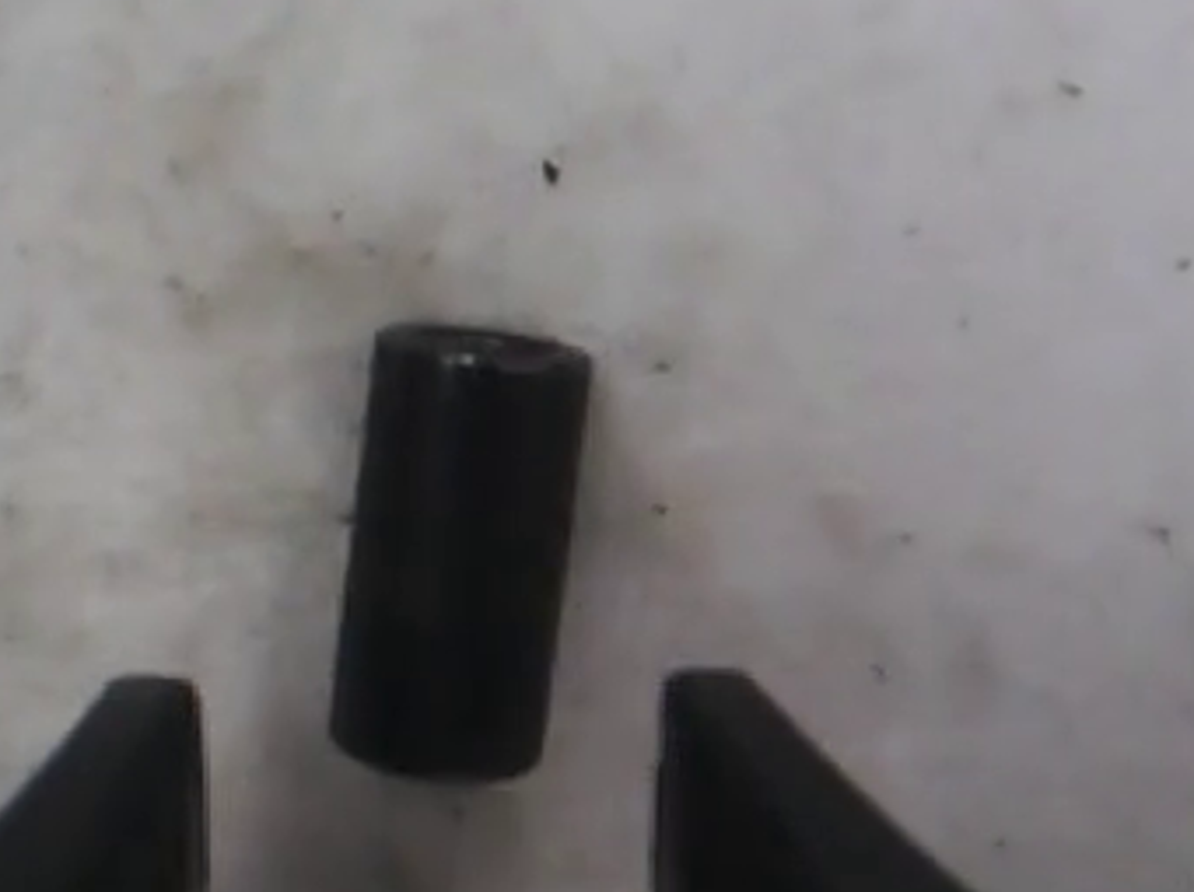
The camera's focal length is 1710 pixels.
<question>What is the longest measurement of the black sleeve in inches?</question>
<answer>1.4</answer>
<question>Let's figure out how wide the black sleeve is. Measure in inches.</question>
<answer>0.7</answer>
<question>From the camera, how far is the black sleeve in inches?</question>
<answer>5.2</answer>
